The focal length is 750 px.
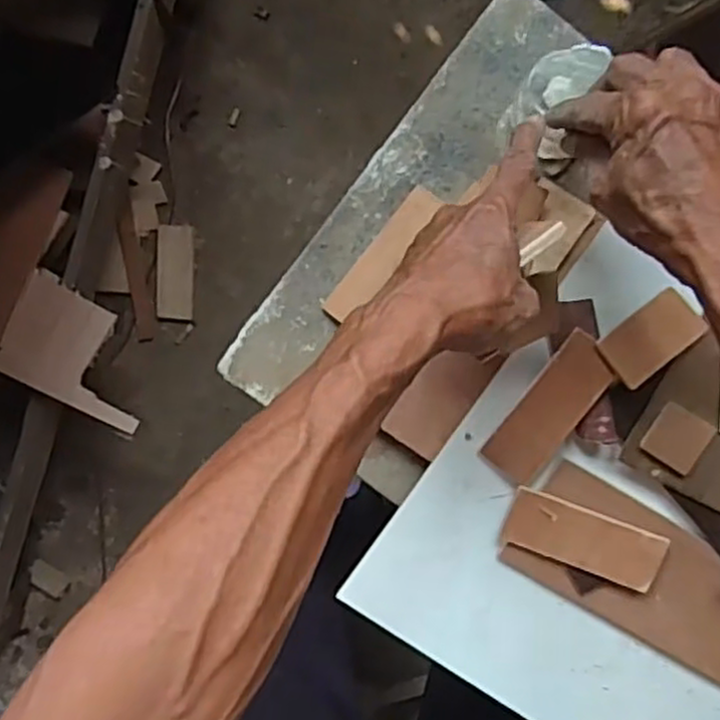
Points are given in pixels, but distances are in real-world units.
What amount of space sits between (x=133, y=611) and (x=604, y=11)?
104.0cm

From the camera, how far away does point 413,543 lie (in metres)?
0.552

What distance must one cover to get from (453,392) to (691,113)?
0.808 feet

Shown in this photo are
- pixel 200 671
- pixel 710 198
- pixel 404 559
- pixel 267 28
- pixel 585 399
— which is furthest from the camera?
pixel 267 28

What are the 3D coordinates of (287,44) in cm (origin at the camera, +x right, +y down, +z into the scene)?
(-10.4, -45.5, 106.4)

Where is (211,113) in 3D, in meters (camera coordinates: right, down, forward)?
(-0.219, -0.363, 1.093)

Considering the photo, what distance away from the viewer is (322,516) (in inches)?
12.26

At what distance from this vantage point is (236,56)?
1072mm

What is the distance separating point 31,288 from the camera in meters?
0.937

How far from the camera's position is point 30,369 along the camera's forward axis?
945 mm

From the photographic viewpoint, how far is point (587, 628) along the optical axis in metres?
0.555

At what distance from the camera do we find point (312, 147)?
108.6 centimetres

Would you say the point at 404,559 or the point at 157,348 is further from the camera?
the point at 157,348

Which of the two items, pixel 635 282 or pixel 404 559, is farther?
pixel 404 559

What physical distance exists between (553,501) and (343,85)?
0.756m

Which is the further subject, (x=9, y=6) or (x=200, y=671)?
(x=9, y=6)

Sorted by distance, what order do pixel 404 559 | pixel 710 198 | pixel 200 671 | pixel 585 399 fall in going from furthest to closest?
pixel 404 559 > pixel 585 399 > pixel 710 198 > pixel 200 671

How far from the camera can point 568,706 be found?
0.569m

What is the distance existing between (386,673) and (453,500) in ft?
2.432

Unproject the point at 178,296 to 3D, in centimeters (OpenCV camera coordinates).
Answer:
(-27.1, -9.5, 112.0)

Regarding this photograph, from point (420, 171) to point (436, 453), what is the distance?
202 mm

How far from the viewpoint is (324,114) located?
1079mm
